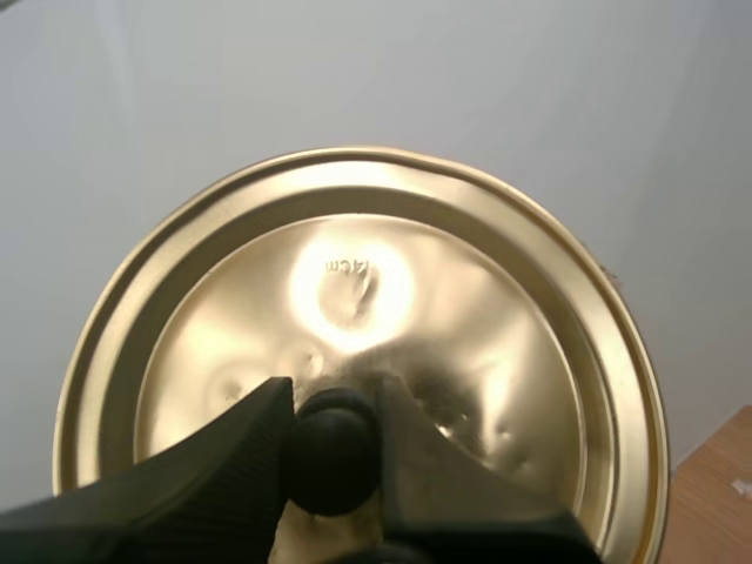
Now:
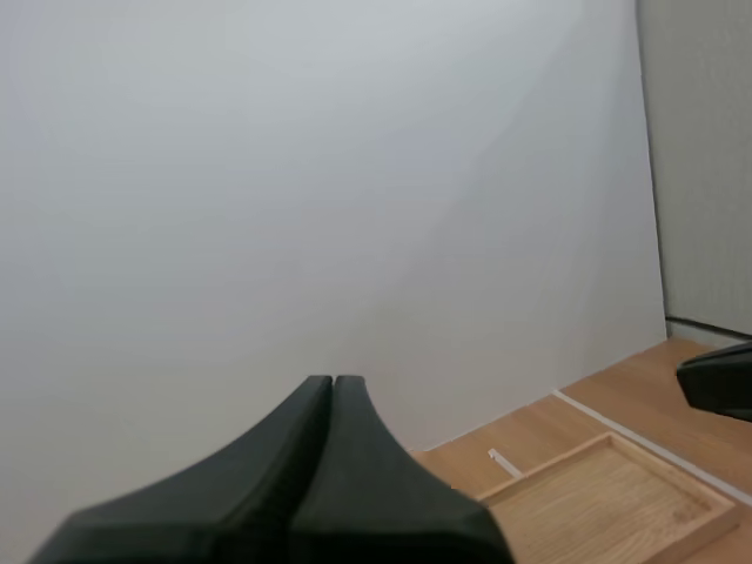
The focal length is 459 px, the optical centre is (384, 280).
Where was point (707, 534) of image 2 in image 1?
out of view
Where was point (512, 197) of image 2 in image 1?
[699, 187]
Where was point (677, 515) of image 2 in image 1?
out of view
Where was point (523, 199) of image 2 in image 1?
[712, 182]
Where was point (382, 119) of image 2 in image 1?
[527, 171]
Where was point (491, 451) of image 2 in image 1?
[737, 484]
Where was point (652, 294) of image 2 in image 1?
out of view
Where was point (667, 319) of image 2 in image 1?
out of view
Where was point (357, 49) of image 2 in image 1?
[474, 97]
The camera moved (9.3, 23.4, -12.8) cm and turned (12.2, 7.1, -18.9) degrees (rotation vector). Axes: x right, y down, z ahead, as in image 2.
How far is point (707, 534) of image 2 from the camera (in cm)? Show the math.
Match in image 1: out of view, so can't triangulate
Estimated depth ≈ 43.8 cm
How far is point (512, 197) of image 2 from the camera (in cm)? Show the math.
Match in image 1: (699, 187)
Lens distortion: small
Without the rotation = (699, 187) rotated by (-12.2, -7.1, 18.9) degrees = (619, 378)
Parallax in y = 378 - 197 = 181 px
Pixels from centre = 378 - 280 = 98 px
Depth = (focal length · move down - pixels from centre · move ahead) / parallax = (459 · 23.4 - 98 · (-12.8)) / 181 = (10740.6 - (-1254.4)) / 181 = 11995 / 181 = 66.3 cm
